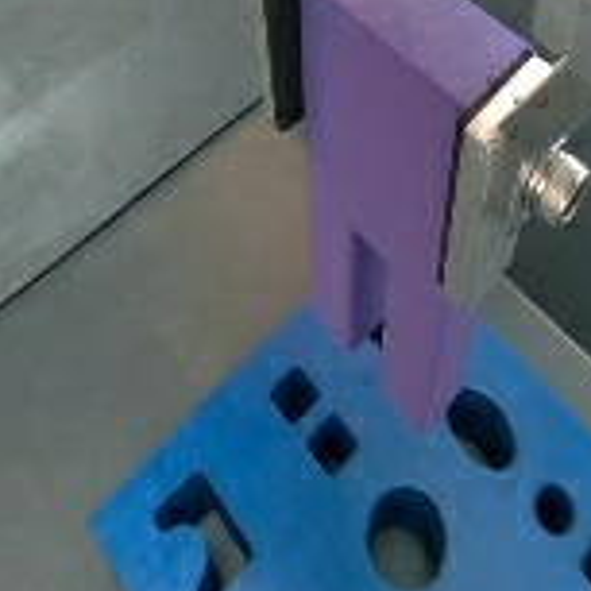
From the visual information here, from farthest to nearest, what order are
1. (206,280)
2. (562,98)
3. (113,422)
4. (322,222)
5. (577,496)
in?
(206,280)
(113,422)
(577,496)
(322,222)
(562,98)

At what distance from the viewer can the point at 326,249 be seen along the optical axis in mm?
180

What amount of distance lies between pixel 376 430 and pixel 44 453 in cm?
21.6

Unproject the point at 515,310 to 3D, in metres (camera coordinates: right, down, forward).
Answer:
(0.162, 0.008, 0.430)

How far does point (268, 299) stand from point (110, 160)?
151 mm

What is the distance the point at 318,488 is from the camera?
0.33 m

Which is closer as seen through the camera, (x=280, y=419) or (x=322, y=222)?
(x=322, y=222)

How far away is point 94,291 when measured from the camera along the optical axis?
1.492ft

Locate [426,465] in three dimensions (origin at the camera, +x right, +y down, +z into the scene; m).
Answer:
(0.073, 0.071, 0.330)

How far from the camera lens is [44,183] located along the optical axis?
45.9cm

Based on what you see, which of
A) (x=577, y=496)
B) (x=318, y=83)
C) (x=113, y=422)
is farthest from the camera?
(x=113, y=422)

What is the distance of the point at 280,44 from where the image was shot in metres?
0.14

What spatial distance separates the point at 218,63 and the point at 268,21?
0.39 meters

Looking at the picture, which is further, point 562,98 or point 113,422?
point 113,422

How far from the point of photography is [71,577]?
1.201 ft

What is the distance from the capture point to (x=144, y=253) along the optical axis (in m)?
0.47

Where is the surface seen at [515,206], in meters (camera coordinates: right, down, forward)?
(0.042, -0.013, 0.112)

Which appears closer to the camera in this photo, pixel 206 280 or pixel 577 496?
pixel 577 496

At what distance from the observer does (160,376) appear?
0.42 metres

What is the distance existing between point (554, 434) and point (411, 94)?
26.4 centimetres

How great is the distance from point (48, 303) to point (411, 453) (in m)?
0.28

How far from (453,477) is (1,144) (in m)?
0.35

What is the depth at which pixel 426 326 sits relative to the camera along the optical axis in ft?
0.50
